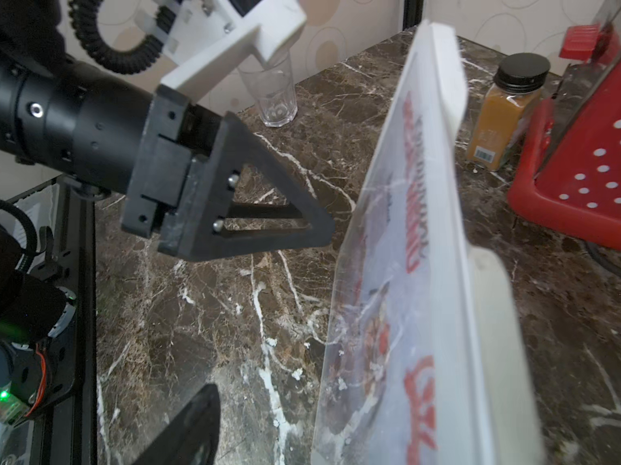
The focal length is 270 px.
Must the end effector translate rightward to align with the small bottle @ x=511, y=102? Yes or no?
Yes.
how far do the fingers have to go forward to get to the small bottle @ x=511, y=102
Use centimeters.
23.5
